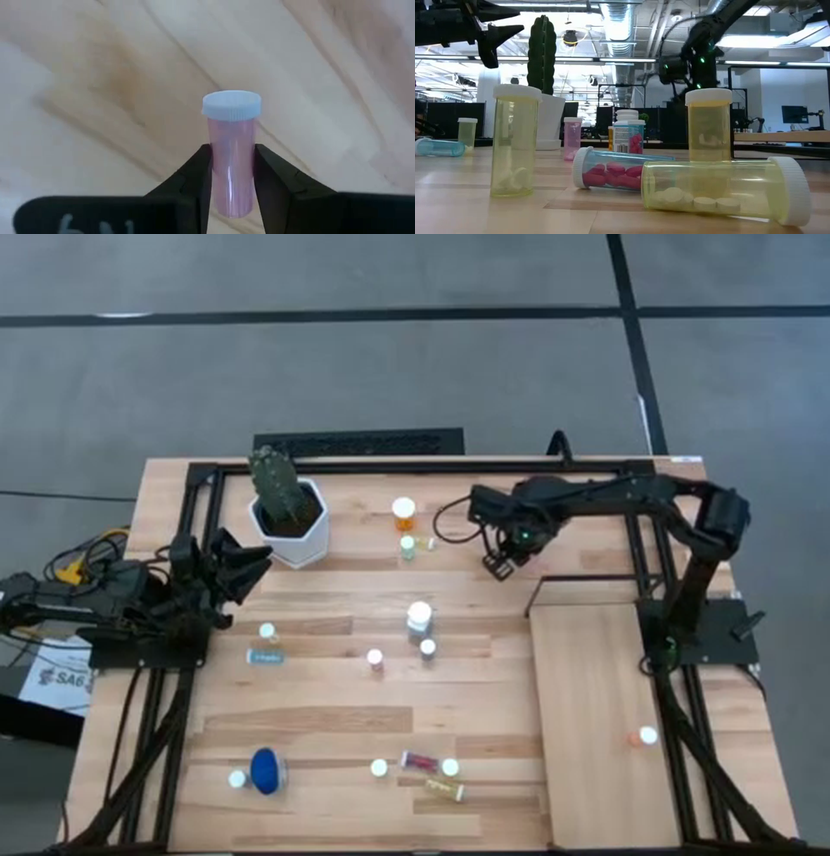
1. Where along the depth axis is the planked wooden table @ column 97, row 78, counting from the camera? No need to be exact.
about 12 centimeters
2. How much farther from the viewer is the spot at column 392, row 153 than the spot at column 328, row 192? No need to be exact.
about 11 centimeters
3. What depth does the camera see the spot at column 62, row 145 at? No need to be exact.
about 12 centimeters
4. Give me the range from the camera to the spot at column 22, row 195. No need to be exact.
about 13 centimeters
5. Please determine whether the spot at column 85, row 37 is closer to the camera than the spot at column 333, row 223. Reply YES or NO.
NO
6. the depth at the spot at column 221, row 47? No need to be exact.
about 12 centimeters
